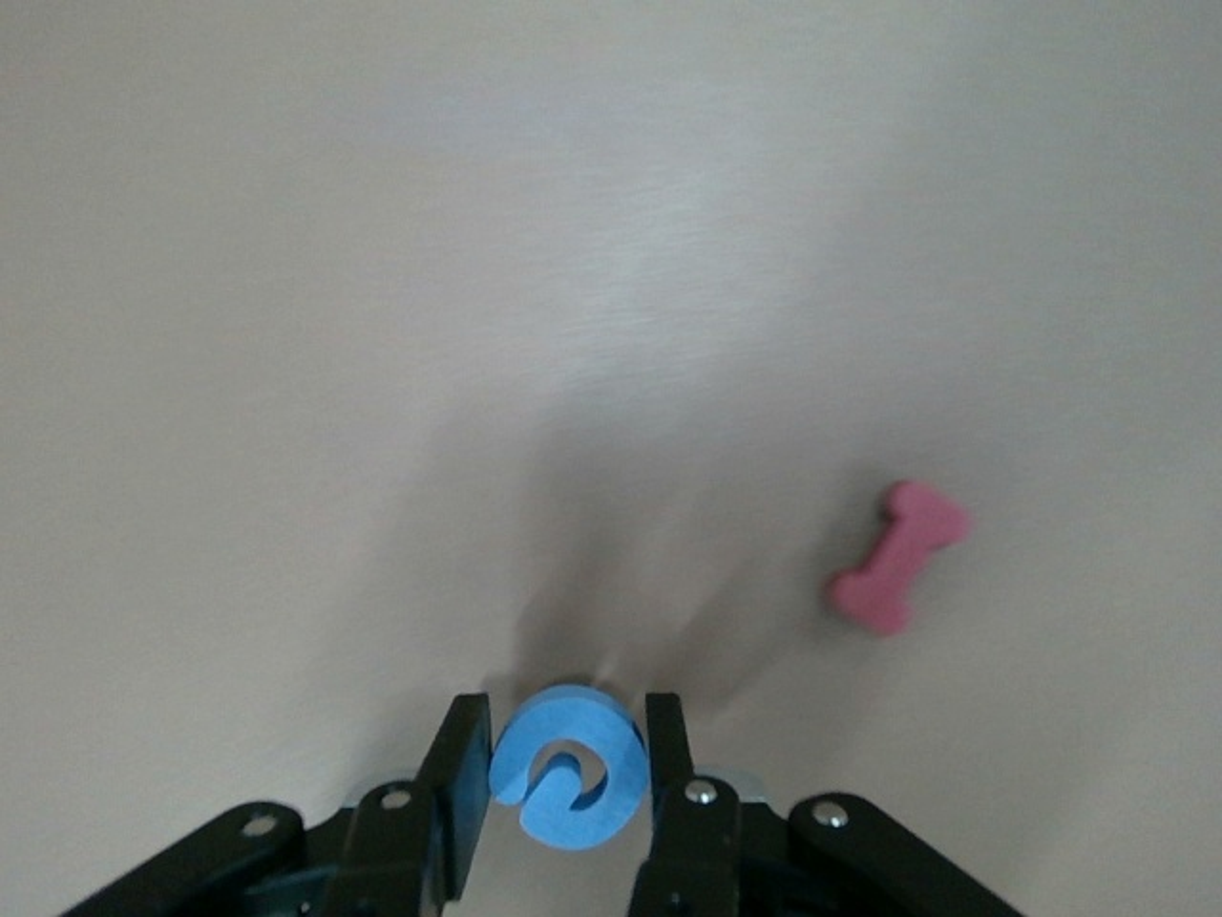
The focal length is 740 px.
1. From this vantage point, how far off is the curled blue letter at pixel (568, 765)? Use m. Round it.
I'd say 0.15m.
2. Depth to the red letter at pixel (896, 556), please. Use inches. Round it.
That's 6in.
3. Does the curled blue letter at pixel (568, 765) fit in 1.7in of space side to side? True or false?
true
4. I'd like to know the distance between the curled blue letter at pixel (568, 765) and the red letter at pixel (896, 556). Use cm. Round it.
My estimate is 8cm.
